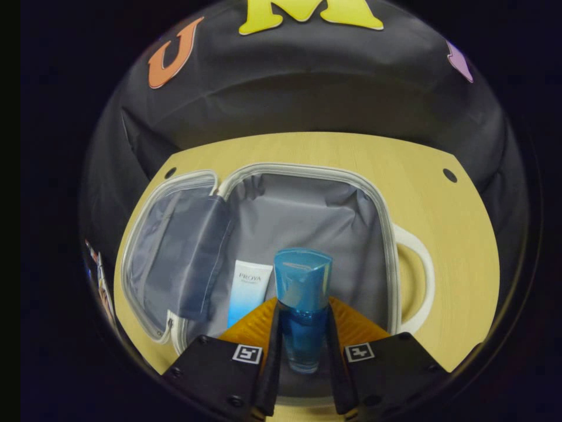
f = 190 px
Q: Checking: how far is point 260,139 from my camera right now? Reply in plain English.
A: The depth is 53cm.
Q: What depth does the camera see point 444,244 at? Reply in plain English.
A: Close to 23cm.
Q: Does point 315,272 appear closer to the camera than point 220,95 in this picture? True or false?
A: True.
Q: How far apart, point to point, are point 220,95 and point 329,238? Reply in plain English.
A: ~53cm
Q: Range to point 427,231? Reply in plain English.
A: Close to 25cm.
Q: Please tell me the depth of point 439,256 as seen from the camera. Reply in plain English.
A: The depth is 22cm.
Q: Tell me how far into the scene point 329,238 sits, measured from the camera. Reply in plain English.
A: Estimated at 26cm.
